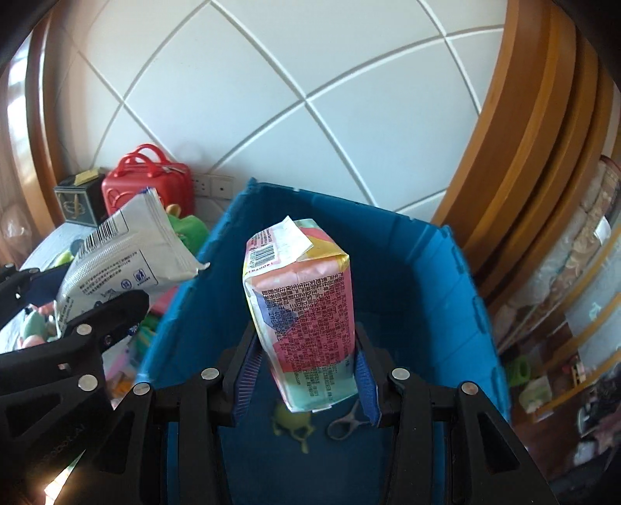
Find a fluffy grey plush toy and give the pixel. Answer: I can't tell, because I don't see any fluffy grey plush toy.
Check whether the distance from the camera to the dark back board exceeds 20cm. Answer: I can't spot any dark back board.
Locate an upright pink-and-yellow pack with one point. Answer: x=307, y=311
